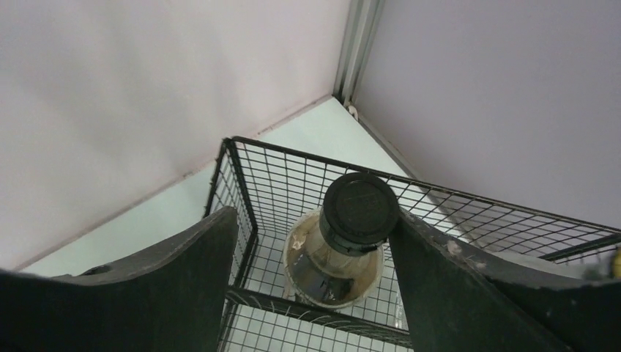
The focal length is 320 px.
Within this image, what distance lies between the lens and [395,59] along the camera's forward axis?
431 millimetres

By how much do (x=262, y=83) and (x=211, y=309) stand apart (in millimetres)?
347

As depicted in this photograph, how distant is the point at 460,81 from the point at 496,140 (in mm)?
82

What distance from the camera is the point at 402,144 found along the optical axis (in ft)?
1.673

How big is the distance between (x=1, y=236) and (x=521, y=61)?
1.800 feet

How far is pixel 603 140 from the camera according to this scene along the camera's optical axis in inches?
10.95

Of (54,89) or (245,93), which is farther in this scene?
(245,93)

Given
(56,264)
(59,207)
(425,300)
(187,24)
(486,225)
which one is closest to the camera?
(425,300)

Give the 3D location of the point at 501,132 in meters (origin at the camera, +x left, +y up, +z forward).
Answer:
(-0.215, 0.051, 0.356)

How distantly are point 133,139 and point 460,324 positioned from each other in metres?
0.358

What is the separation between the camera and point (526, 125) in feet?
1.076

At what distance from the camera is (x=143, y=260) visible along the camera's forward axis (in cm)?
8.4

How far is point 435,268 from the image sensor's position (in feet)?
0.307

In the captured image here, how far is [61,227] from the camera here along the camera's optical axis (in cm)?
36.6

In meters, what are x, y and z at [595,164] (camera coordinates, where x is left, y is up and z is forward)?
(-0.266, 0.012, 0.294)

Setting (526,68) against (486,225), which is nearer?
(526,68)

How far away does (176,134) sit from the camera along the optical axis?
0.376 metres

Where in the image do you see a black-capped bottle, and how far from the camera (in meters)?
[359, 213], 0.117 meters
